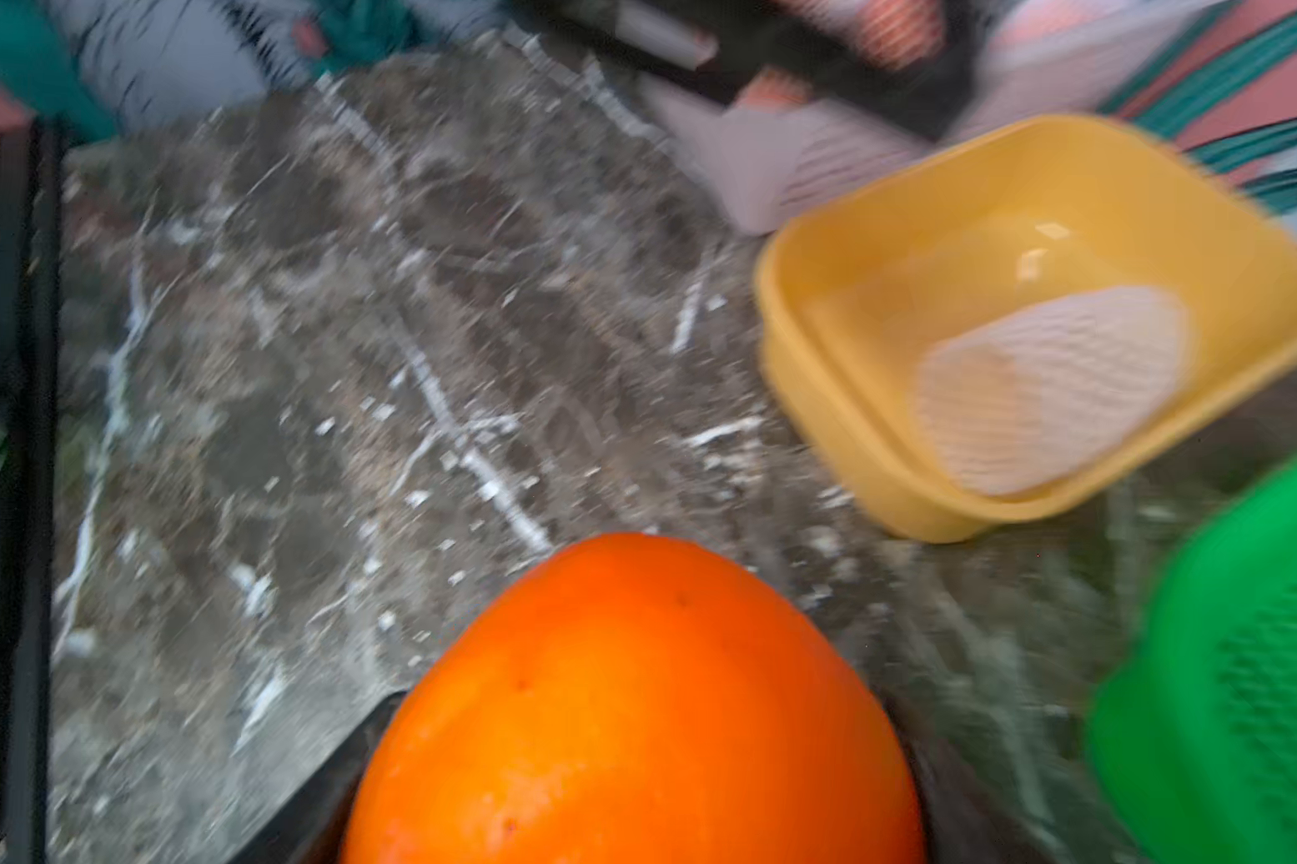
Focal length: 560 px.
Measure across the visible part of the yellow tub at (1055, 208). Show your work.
Physical span ≈ 24.6 cm
Edge pixels: (809, 440), (1223, 184)
Span in pixels = sqrt((1223 - 809)^2 + (440 - 184)^2) = 487 px
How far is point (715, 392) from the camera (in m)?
0.308
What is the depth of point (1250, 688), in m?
0.147
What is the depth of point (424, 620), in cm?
25.2
